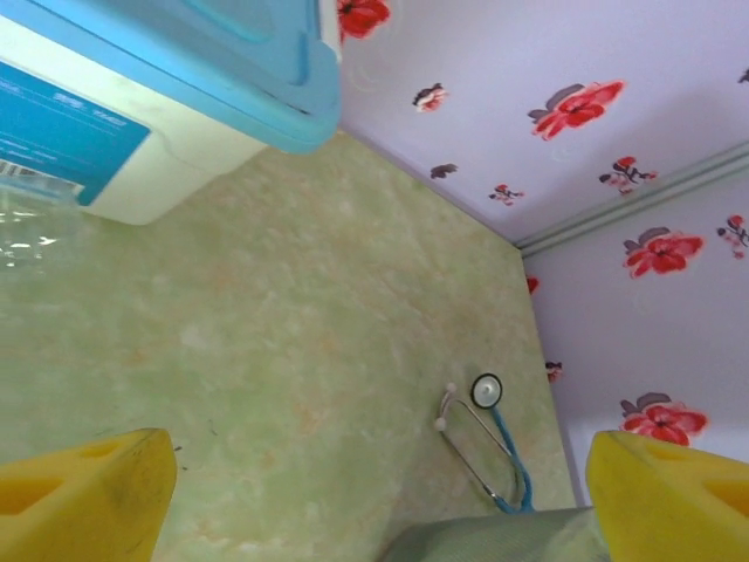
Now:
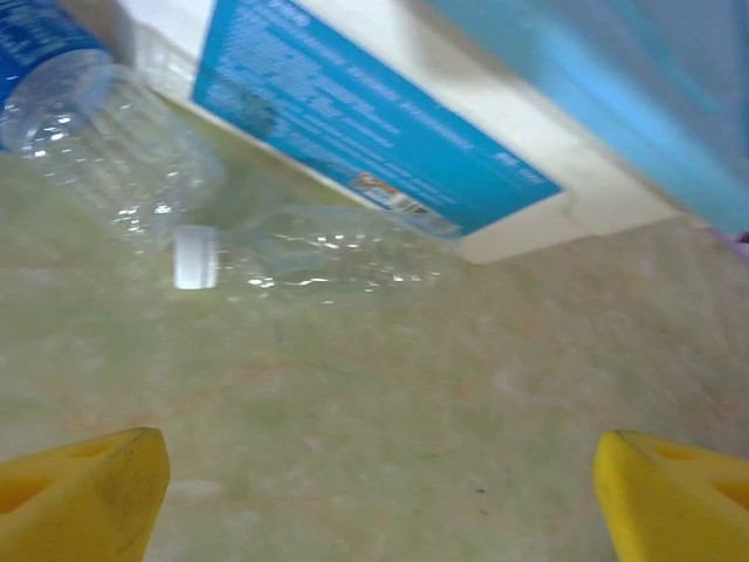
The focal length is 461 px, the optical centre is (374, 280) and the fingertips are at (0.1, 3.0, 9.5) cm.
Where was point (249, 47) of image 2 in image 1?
out of view
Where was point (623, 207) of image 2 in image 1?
[214, 142]
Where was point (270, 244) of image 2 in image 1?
out of view
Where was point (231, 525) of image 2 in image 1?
out of view
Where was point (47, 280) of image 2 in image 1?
out of view
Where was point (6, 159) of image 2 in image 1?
out of view
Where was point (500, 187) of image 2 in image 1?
[87, 134]
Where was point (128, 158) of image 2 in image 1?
out of view
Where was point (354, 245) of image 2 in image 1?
out of view
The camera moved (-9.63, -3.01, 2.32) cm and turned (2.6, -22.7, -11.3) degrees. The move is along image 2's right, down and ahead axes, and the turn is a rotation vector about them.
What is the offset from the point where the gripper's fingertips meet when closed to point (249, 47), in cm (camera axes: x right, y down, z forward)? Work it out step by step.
In image 1: out of view, so can't triangulate
Depth by eye ≈ 20.2 cm
Right of the camera = (x - centre x) · depth / focal length = (249 - 374) · 20.2 / 461 = -5.5 cm
Down from the camera = (y - centre y) · depth / focal length = (47 - 280) · 20.2 / 461 = -10.2 cm
Offset = (right, down, depth) - fingertips = (-5.5, -10.2, 20.2) - (0.1, 3.0, 9.5) = (-5.6, -13.2, 10.7) cm
Would closing now pinch that exact spot? no
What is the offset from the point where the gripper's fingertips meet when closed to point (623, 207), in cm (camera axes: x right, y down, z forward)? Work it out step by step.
In image 1: (214, 142)
Lens distortion: small
Without the rotation = (214, 142) rotated by (-2.6, 22.7, 11.3) degrees = (428, 161)
Shift in x = 428 - 623 = -195 px
Pixels from centre = 428 - 374 = 54 px
Depth = (focal length · move right - pixels from centre · move ahead) / shift = (461 · (-9.63) - 54 · 2.32) / (-195) = (-4439.43 - 125.28) / (-195) = -4564.71 / (-195) = 23.4 cm
Right of the camera = (x - centre x) · depth / focal length = (623 - 374) · 23.4 / 461 = 12.6 cm
Down from the camera = (y - centre y) · depth / focal length = (207 - 280) · 23.4 / 461 = -3.7 cm
Offset = (right, down, depth) - fingertips = (12.6, -3.7, 23.4) - (0.1, 3.0, 9.5) = (12.5, -6.7, 13.9) cm
Would closing now pinch that exact spot? no
